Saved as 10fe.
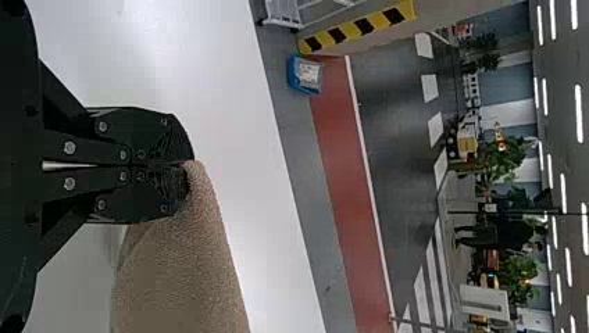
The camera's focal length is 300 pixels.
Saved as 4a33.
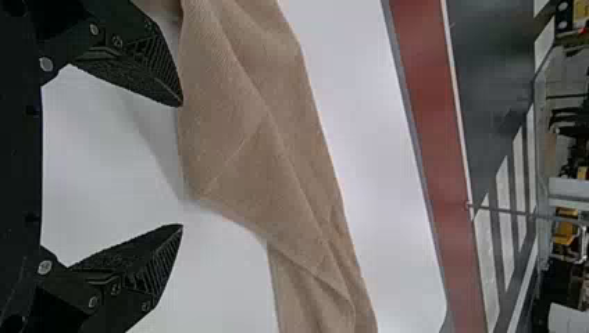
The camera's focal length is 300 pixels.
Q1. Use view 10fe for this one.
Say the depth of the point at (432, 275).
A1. 17.1 ft.

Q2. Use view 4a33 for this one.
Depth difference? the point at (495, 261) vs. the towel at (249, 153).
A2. 12.8 ft.

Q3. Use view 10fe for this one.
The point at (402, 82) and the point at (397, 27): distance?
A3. 9.4 ft.

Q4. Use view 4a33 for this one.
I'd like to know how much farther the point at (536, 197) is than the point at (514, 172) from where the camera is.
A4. 4.4 ft.

